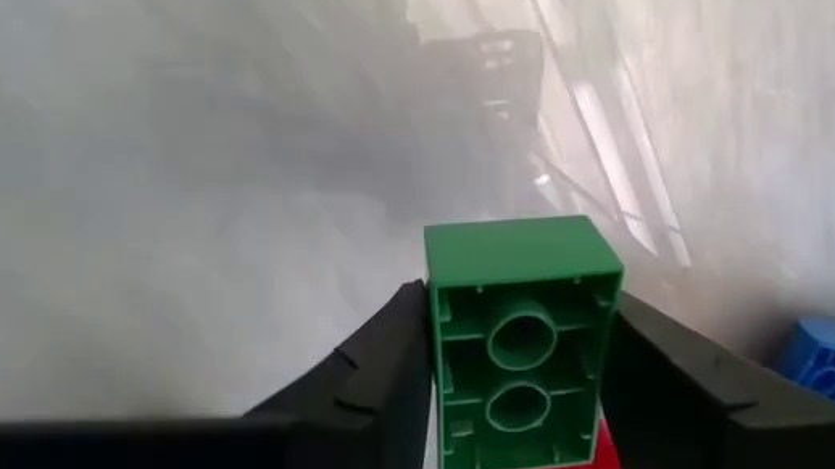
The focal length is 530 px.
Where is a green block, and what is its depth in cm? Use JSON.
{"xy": [524, 274], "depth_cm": 8.5}
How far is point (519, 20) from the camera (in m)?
0.123
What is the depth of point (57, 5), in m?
0.103
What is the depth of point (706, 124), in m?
0.145
